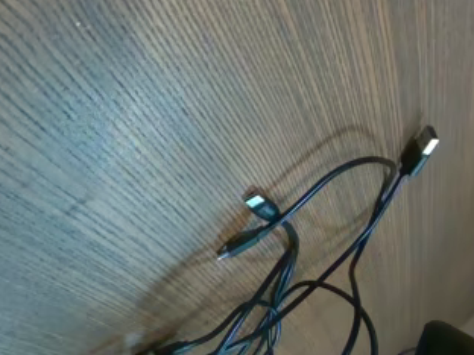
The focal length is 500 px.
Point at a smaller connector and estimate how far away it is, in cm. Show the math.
Location: (421, 144)
Edges: (401, 174), (433, 128)
Size in pixels = √((433 - 401)² + (174 - 128)²) = 56 px
Physical size ≈ 3.3 cm
Distance = focal length × physical size / size in pixels = 500 × 3.3 / 56 = 29.5 cm
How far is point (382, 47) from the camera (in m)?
0.217
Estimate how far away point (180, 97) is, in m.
0.172
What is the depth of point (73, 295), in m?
0.207
